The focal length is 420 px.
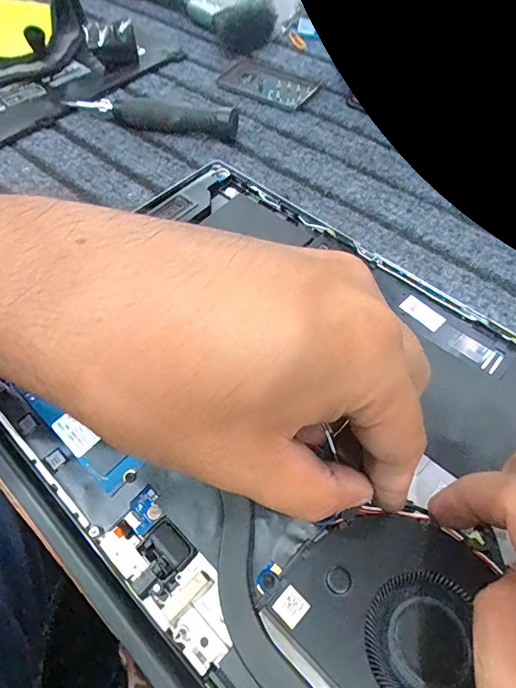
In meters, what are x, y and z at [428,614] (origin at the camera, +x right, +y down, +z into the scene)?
(0.060, 0.096, 0.150)

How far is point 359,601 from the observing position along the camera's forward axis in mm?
152

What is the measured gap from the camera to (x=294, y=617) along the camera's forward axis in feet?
0.495

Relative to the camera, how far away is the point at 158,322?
9.1cm

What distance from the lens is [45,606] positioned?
411 millimetres

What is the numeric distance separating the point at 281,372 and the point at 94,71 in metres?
0.405

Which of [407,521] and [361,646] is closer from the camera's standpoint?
[361,646]

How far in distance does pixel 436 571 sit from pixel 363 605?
3.0 centimetres

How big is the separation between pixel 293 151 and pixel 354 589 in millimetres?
280

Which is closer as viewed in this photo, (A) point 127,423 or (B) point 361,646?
(A) point 127,423

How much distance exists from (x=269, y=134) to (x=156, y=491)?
272mm

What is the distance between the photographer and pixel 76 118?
34.3 cm

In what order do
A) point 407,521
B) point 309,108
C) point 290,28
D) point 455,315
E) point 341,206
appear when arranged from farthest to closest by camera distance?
point 290,28 → point 309,108 → point 341,206 → point 455,315 → point 407,521

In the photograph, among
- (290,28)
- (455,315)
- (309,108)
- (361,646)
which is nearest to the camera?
(361,646)

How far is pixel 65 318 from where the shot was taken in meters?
0.089

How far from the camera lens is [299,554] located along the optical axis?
163 mm

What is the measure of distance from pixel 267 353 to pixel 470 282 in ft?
0.648

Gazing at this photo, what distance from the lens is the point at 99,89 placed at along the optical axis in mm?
377

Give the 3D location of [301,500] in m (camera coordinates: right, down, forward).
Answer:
(0.013, 0.046, 0.124)

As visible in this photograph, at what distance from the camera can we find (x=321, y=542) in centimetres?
16.3

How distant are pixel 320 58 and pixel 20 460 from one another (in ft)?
1.301

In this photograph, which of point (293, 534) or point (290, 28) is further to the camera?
point (290, 28)

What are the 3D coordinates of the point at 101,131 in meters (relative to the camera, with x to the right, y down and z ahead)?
(-0.122, -0.166, 0.331)
